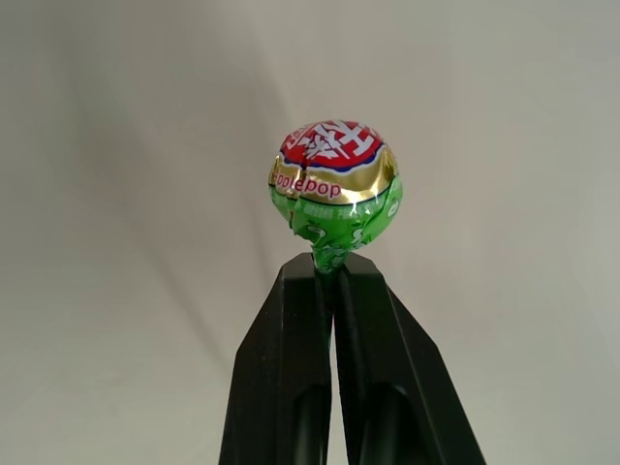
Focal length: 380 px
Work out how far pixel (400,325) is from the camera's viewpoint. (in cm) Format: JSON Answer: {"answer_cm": 6.9}
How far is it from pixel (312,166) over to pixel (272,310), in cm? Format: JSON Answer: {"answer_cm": 2.9}
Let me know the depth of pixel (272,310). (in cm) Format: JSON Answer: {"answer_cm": 7.2}
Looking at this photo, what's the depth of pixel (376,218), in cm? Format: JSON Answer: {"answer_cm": 7.6}
